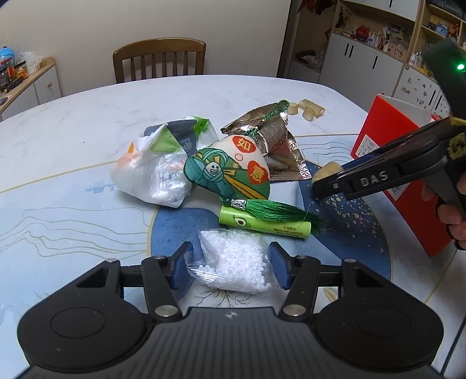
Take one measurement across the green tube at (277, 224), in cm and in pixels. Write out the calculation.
Real size ≈ 8.0 cm
Opposite edges: (220, 214), (310, 231)
Apparent size = √((310 − 220)² + (231 − 214)²) = 92 px
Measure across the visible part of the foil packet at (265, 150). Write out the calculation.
Real size ≈ 8.5 cm
Opposite edges: (252, 109), (275, 181)
Apparent size = √((275 − 252)² + (181 − 109)²) = 76 px
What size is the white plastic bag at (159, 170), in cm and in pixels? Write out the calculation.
Real size ≈ 6.4 cm
Opposite edges: (127, 193), (186, 153)
Apparent size = √((186 − 127)² + (193 − 153)²) = 71 px
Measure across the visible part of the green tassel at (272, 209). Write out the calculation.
Real size ≈ 1.8 cm
Opposite edges: (269, 221), (275, 201)
Apparent size = √((275 − 269)² + (221 − 201)²) = 21 px
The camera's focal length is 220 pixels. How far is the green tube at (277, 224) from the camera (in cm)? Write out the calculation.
Distance from the camera = focal length × real size / apparent size = 220 × 8.0 / 92 = 19.1 cm
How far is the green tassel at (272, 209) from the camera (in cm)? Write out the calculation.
Distance from the camera = focal length × real size / apparent size = 220 × 1.8 / 21 = 18.9 cm
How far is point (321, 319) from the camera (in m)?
0.051
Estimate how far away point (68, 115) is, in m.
0.307
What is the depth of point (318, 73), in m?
2.226
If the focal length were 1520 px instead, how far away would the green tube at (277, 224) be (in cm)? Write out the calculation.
Distance from the camera = focal length × real size / apparent size = 1520 × 8.0 / 92 = 132.2 cm
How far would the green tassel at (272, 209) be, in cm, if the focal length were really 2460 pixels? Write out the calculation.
Distance from the camera = focal length × real size / apparent size = 2460 × 1.8 / 21 = 210.9 cm
